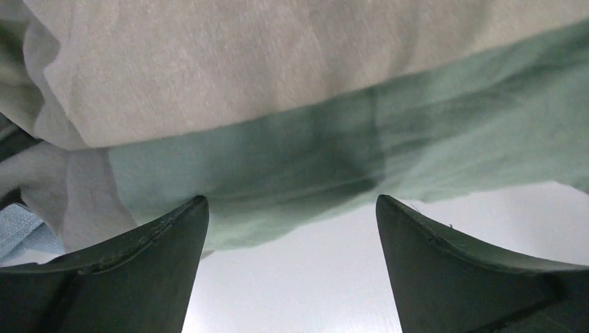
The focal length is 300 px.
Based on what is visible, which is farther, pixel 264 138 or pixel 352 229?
pixel 352 229

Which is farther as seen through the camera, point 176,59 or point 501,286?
point 176,59

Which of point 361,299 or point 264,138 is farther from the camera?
point 361,299

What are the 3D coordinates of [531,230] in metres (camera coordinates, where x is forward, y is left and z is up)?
(0.293, -0.234, -0.063)

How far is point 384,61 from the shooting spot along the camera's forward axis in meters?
0.106

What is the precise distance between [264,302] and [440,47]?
0.279 metres

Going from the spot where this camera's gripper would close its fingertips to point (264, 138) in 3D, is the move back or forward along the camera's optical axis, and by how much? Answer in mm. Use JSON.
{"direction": "back", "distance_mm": 25}

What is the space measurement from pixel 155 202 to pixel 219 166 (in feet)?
0.131

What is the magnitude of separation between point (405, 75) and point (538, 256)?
30.0 cm

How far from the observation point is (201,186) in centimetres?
14.0

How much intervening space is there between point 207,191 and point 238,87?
57mm

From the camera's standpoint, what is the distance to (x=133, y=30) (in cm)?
10.2

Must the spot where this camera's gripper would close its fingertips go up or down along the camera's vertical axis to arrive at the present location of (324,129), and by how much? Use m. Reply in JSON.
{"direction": "up", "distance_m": 0.034}

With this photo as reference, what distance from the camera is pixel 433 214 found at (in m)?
0.294

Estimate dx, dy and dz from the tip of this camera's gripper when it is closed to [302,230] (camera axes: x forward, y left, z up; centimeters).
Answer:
(14.7, -0.8, -4.5)

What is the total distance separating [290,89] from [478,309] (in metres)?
0.087

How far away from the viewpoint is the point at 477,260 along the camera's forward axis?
0.071 m

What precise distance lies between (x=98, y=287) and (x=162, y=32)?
8.1 cm

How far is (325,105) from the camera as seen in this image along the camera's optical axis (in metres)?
0.118

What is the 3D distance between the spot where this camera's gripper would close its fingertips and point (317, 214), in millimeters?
20

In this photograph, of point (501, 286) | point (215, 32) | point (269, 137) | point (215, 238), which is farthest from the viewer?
point (215, 238)

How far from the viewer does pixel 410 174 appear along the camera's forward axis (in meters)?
0.148

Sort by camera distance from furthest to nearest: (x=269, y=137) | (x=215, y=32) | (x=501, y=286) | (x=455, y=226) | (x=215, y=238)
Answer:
(x=455, y=226), (x=215, y=238), (x=269, y=137), (x=215, y=32), (x=501, y=286)

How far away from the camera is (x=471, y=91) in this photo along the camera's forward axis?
116mm

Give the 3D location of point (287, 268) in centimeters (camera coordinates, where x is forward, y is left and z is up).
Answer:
(29.9, 0.9, -10.2)

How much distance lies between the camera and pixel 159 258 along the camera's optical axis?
9.5 cm

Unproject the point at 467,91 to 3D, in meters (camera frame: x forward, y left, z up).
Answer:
(0.116, -0.067, 0.030)
